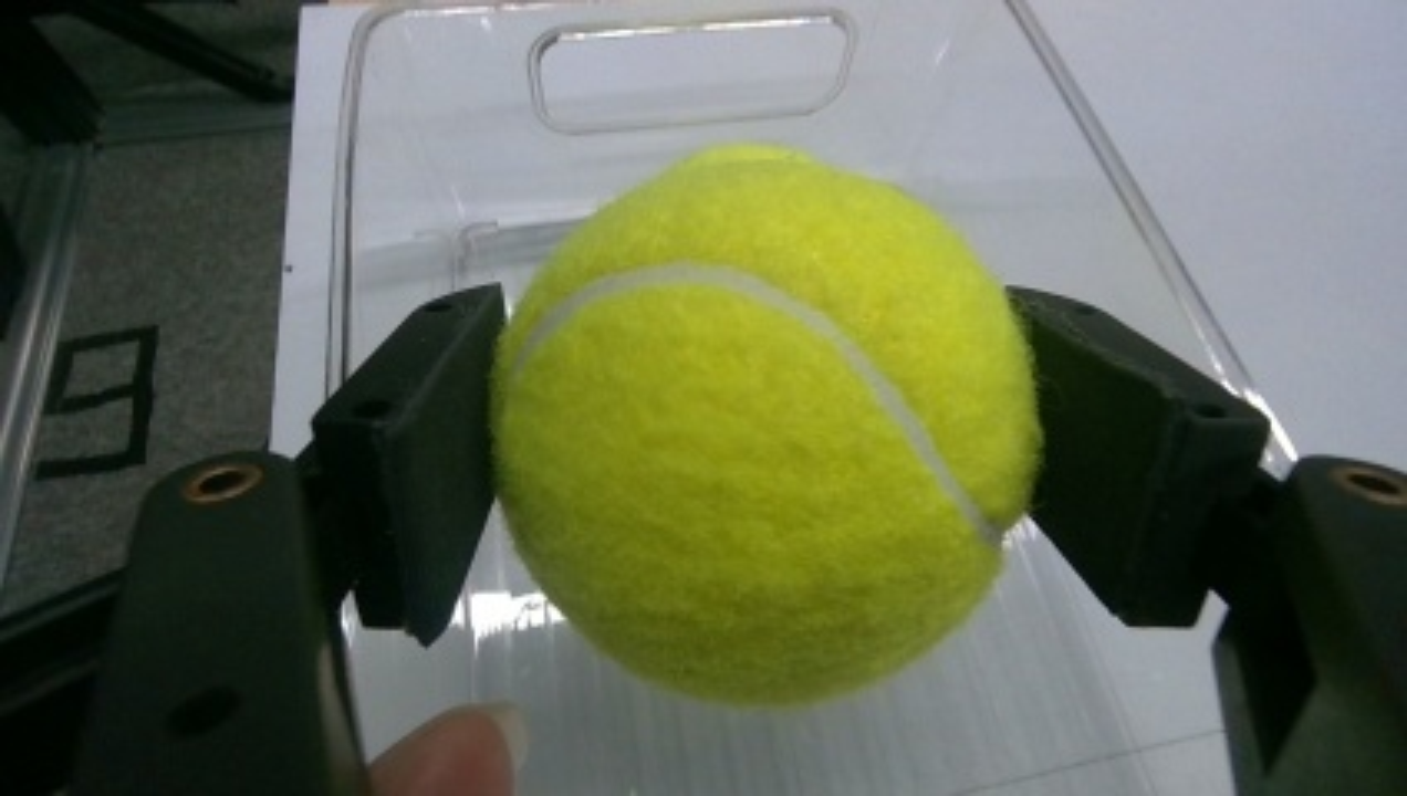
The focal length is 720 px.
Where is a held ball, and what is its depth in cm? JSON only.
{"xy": [764, 426], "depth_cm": 7.6}
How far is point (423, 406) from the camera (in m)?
0.079
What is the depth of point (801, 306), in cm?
7.7
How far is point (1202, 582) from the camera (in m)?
0.081
